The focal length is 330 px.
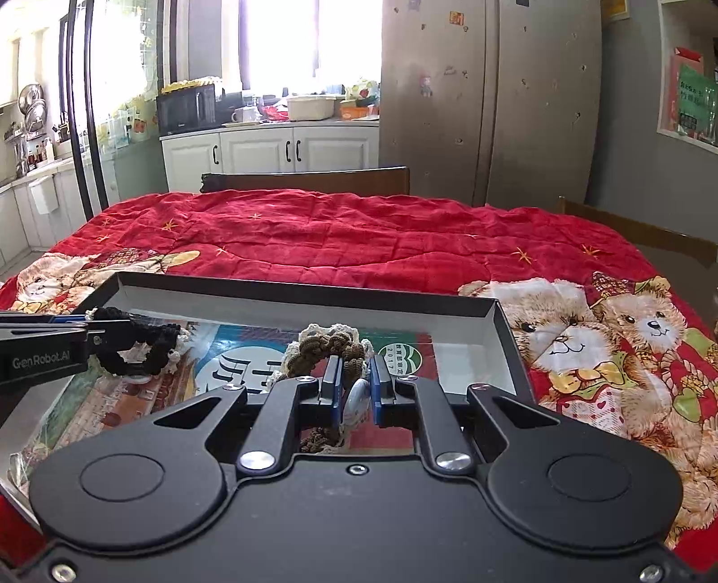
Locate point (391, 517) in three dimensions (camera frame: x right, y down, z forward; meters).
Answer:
(0.005, 0.036, 0.042)

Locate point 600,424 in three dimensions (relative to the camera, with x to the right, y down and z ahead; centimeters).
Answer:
(15.4, 9.0, 15.6)

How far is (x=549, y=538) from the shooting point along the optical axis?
0.104ft

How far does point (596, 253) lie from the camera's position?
35.9cm

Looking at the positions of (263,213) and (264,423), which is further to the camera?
(263,213)

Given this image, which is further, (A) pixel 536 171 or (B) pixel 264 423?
(A) pixel 536 171

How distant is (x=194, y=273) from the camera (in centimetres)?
31.9

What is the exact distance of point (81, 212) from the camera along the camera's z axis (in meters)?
1.793

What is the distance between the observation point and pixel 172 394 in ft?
0.594

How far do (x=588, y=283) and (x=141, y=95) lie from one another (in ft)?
7.717

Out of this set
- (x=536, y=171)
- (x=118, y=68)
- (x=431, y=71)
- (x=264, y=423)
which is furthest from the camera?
(x=118, y=68)

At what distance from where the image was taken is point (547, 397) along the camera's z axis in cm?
18.4

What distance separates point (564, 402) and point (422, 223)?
294 mm

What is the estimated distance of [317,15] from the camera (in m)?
1.586

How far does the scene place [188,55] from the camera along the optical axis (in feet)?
5.567

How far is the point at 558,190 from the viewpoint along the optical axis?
116.8 centimetres

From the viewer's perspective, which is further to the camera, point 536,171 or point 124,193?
point 124,193

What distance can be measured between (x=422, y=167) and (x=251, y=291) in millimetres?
1145

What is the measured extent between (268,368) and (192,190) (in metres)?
1.977

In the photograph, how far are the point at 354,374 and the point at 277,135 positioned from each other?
171.4cm

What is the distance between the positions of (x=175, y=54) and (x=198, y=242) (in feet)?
7.317

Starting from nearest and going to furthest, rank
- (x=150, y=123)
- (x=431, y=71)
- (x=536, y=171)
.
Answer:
(x=431, y=71) → (x=536, y=171) → (x=150, y=123)

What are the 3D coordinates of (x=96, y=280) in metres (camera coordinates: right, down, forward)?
(-0.308, -0.002, 0.306)
